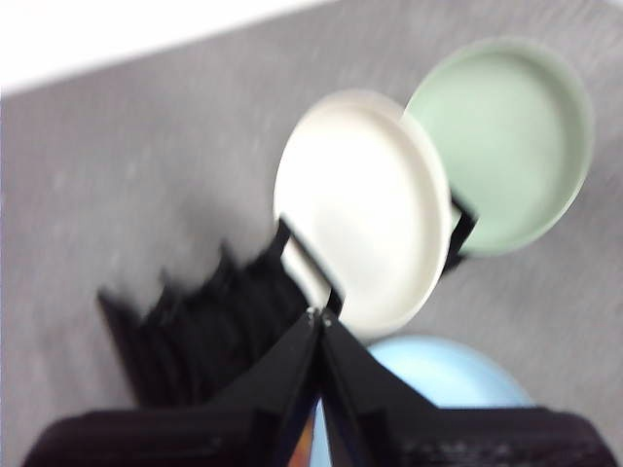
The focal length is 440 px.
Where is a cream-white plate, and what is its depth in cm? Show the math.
Position in the image: (366, 209)
Opposite edges: (307, 111), (429, 295)
Apparent span = sqrt((429 - 307)^2 + (295 - 111)^2) = 221 px
Physical span: about 18.9 cm
Distance from the camera = focal length * physical span / apparent span = 440 * 18.9 / 221 = 37.6 cm
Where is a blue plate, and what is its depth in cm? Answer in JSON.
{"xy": [448, 375], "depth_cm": 40.5}
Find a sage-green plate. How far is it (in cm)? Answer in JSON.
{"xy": [506, 141], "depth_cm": 43.4}
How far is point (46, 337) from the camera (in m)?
0.420
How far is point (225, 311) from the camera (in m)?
0.419
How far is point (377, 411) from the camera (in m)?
0.069
